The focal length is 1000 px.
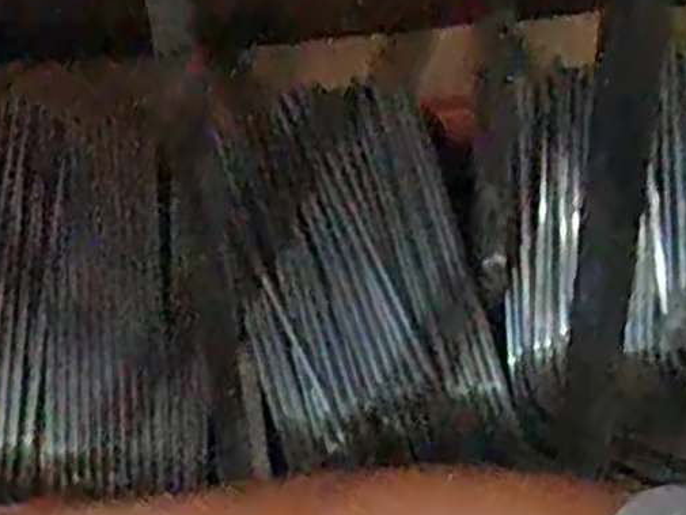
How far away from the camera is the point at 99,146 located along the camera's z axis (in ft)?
3.290

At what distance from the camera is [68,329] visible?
103.2cm

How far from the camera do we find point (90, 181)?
1018 mm

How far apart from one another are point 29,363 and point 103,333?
3.20 inches

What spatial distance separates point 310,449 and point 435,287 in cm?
21.9

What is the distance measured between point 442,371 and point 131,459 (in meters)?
0.338

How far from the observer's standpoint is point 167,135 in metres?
1.008

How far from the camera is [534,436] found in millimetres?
1056

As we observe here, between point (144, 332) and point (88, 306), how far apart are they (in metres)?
0.064

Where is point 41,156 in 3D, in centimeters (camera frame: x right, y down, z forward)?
(-30.5, -10.2, 100.3)

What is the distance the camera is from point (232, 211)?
104.6cm

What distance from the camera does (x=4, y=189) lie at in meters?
1.009

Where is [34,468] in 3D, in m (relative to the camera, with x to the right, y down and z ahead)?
(-0.314, 0.215, 1.009)

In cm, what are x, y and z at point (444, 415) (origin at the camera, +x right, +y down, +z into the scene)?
(10.6, 16.5, 105.1)

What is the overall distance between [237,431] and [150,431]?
0.300 ft

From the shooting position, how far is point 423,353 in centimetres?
105.6

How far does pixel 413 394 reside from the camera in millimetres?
1051

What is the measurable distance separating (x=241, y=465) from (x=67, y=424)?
0.610 feet
